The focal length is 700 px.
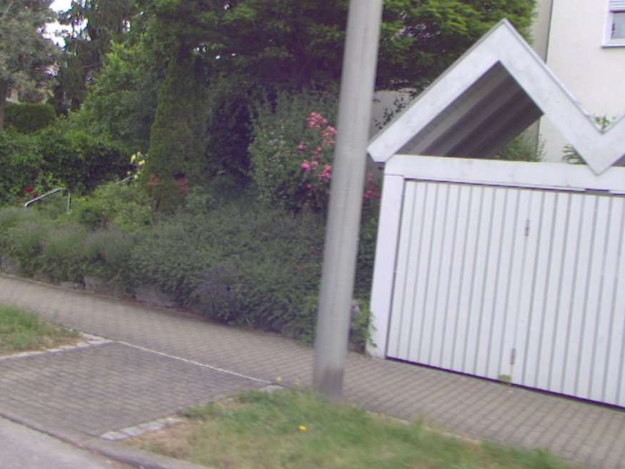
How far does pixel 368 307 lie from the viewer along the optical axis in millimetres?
8501

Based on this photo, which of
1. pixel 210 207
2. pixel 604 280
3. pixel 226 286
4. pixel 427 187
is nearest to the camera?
pixel 604 280

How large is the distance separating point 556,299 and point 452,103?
7.80 feet

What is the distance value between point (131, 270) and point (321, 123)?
3.49 m

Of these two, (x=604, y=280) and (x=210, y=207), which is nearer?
(x=604, y=280)

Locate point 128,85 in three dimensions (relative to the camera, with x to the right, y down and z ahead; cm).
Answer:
(-449, -348, 1690)

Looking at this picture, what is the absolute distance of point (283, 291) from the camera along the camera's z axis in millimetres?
9002

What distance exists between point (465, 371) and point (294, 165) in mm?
3966

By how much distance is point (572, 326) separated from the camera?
7394 millimetres

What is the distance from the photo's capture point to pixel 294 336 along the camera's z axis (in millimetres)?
8944

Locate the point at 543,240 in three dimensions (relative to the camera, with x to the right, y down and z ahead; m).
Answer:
(2.43, 0.06, 7.54)

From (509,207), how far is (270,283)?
3132 millimetres

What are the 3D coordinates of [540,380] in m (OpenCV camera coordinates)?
(2.39, 1.47, 7.50)

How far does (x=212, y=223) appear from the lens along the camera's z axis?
10.4 meters

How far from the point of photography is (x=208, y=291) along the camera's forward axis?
931cm

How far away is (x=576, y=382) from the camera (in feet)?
24.1

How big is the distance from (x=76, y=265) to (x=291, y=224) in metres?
3.47

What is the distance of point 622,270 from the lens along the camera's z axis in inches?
284

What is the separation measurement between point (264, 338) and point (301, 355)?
3.05 ft

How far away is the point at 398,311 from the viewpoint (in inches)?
328

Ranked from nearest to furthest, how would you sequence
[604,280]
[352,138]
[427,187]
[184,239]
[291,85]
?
[352,138], [604,280], [427,187], [184,239], [291,85]

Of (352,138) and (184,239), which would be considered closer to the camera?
(352,138)
